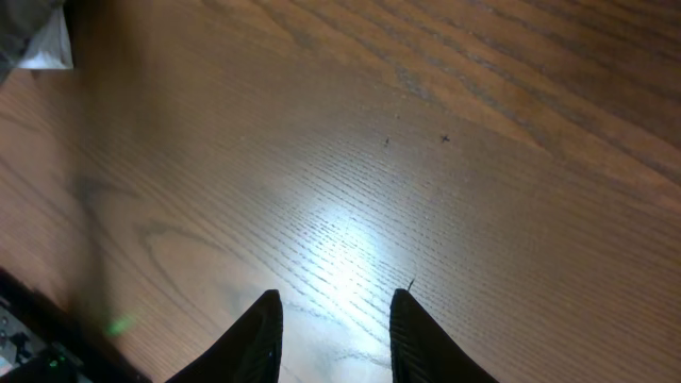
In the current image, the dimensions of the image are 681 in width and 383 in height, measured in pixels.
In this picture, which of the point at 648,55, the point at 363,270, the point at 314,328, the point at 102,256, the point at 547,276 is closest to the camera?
the point at 648,55

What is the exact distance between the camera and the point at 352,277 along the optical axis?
0.871 feet

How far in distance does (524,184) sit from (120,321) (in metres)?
0.41

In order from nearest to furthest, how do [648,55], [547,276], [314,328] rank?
1. [648,55]
2. [547,276]
3. [314,328]

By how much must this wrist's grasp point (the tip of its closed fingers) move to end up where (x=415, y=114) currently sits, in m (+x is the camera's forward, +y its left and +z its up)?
(0.135, -0.052, 0.085)

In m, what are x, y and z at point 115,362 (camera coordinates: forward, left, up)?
(0.381, 0.247, -0.192)

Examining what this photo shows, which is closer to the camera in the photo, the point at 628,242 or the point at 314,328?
the point at 628,242

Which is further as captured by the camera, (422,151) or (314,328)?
(314,328)

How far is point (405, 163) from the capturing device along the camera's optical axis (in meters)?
0.24

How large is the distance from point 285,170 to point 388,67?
0.11m

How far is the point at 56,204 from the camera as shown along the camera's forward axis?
0.37 meters

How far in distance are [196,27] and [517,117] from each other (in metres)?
0.25

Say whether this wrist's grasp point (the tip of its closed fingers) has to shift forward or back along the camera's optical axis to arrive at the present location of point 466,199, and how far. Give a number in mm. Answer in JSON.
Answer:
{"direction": "forward", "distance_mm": 133}

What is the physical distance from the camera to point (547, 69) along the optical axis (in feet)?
0.66

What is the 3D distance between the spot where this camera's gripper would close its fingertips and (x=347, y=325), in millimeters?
194

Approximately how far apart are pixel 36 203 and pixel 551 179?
1.631ft

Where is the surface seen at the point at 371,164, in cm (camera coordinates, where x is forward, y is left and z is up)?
(24.6, -2.5, 1.8)

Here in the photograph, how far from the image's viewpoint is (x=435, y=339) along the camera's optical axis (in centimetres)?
6.6

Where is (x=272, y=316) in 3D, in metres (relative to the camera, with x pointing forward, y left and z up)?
(0.081, 0.015, -0.030)

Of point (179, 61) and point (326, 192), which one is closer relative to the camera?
point (326, 192)

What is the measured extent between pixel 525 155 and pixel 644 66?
73 millimetres

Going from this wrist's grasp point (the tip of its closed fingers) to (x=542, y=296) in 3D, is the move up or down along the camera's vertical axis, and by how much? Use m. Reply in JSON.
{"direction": "down", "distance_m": 0.034}

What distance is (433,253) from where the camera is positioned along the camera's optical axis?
0.24m

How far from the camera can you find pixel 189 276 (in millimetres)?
322

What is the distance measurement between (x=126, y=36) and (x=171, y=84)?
64mm

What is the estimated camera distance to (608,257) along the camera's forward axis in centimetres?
20.6

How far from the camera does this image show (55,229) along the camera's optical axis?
378 mm
